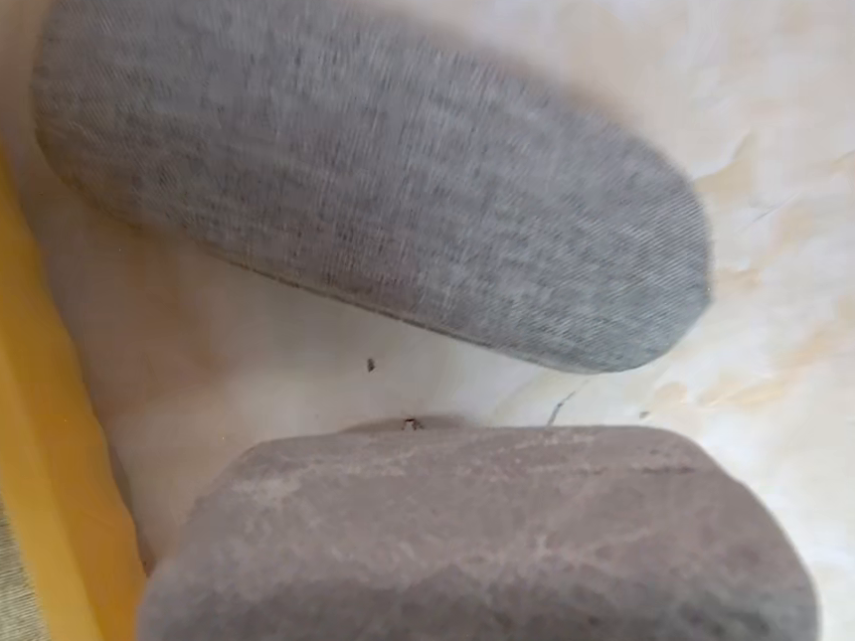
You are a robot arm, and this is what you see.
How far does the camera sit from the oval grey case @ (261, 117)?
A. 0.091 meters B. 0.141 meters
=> B.
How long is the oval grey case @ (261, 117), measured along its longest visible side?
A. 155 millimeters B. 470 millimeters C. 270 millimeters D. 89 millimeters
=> A.
